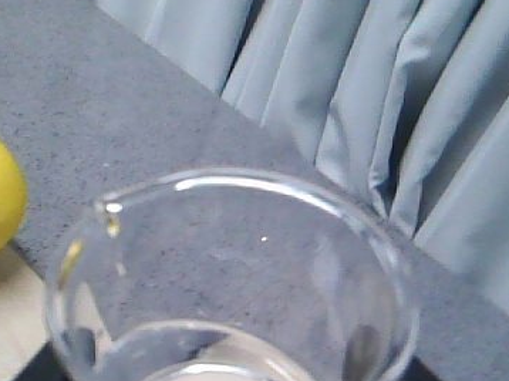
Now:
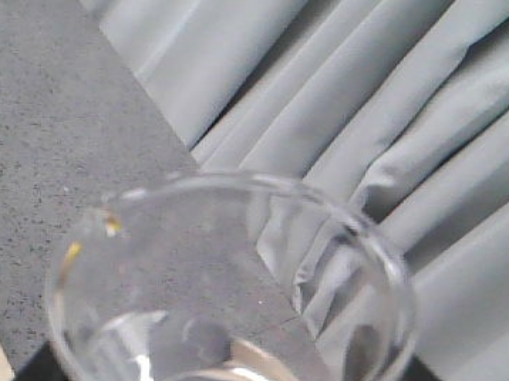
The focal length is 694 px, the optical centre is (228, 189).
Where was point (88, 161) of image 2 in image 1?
[121, 132]
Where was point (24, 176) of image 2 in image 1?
[63, 163]
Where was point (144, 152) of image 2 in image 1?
[174, 108]
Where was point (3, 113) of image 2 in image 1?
[25, 111]
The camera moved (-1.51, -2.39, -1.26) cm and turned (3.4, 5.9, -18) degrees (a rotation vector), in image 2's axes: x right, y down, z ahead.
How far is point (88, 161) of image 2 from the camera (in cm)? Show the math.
Match in image 1: (121, 132)
Lens distortion: small
Corrected for the turn = (121, 132) rotated by (-3.4, -5.9, 18) degrees = (65, 130)
Disparity in y = 130 − 161 = -31 px
Pixels from centre = 130 − 189 = -59 px
Depth = (focal length × move down − pixels from centre × move ahead) / disparity = (694 × (-2.39) − (-59) × (-1.26)) / (-31) = (-1658.66 − 74.34) / (-31) = -1733 / (-31) = 55.9 cm
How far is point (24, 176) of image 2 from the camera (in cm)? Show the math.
Match in image 1: (63, 163)
Lens distortion: small
Corrected for the turn = (63, 163) rotated by (-3.4, -5.9, 18) degrees = (-3, 141)
Disparity in y = 141 − 176 = -35 px
Pixels from centre = 141 − 189 = -48 px
Depth = (focal length × move down − pixels from centre × move ahead) / disparity = (694 × (-2.39) − (-48) × (-1.26)) / (-35) = (-1658.66 − 60.48) / (-35) = -1719.14 / (-35) = 49.1 cm
